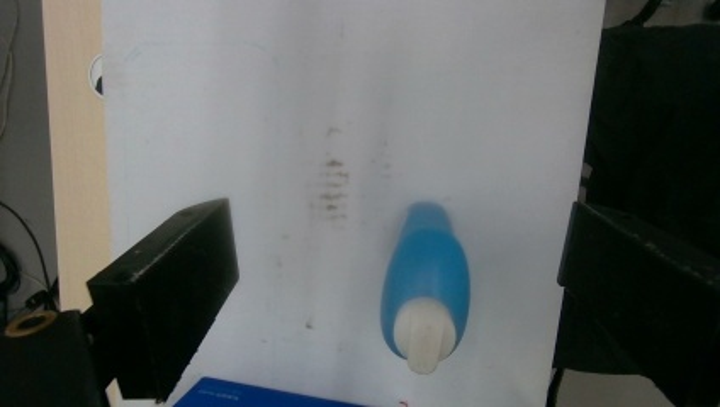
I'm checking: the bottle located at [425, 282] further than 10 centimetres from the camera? Yes.
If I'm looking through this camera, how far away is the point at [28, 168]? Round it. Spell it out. One hundred thirty-seven centimetres.
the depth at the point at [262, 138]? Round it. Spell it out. Thirty-nine centimetres.
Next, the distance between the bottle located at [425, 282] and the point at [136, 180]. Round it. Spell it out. Thirty-six centimetres.
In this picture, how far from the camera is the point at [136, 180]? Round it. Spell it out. Forty-one centimetres.
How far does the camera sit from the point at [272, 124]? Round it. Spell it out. Thirty-eight centimetres.
